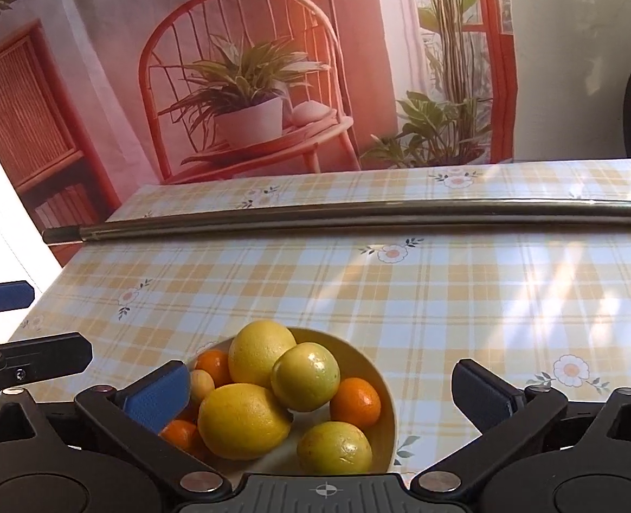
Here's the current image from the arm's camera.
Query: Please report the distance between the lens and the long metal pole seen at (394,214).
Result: 47.3 cm
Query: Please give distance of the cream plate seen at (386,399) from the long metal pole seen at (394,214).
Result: 24.8 cm
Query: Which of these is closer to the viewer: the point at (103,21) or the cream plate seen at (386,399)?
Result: the cream plate seen at (386,399)
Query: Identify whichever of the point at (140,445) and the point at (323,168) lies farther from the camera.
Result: the point at (323,168)
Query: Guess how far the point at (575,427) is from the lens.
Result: 7.4 cm
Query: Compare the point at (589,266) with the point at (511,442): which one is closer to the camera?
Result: the point at (511,442)
